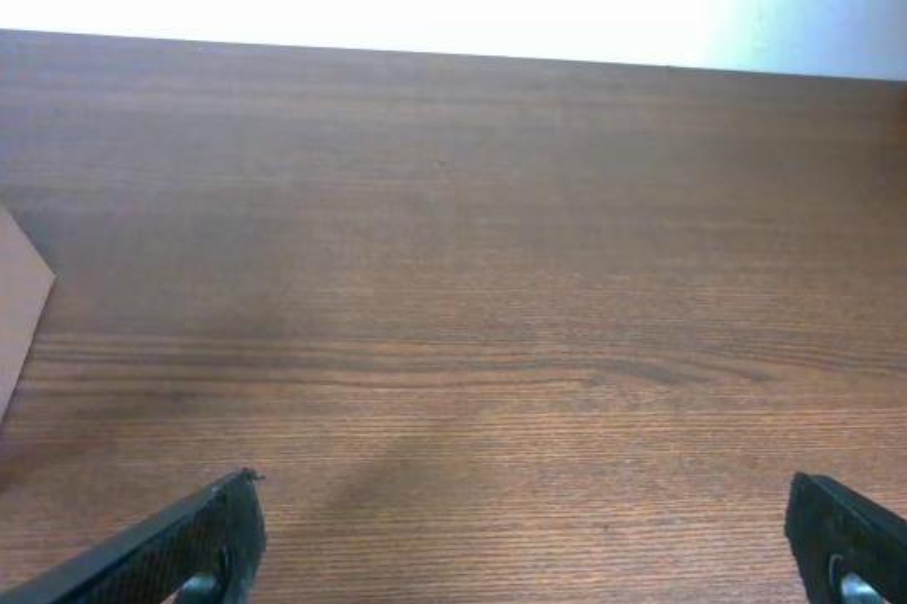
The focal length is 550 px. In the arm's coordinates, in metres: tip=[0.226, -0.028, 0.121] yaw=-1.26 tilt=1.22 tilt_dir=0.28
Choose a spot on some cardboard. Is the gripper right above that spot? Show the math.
Cardboard: pixel (24, 276)
Spot straight below the gripper: below the image
Error right in the image: about -0.247 m
Error up in the image: about 0.158 m
Image right, in the arm's axes = (cos(yaw), sin(yaw)) = (cos(-1.26), sin(-1.26)) = (0.306, -0.952)
Image up, in the arm's axes = (-sin(yaw), cos(yaw)) = (0.952, 0.306)
Move = error right * image right + error up * image up = -0.247 * (0.306, -0.952) + 0.158 * (0.952, 0.306) = (0.075, 0.283) m
New position = tip + move = (0.226, -0.028) + (0.075, 0.283) = (0.301, 0.255) m
Distance to move = sqrt(0.075^2 + 0.283^2) = 0.293 m
Lined up (within 0.02 m)? 0.293 >= 0.02, so no
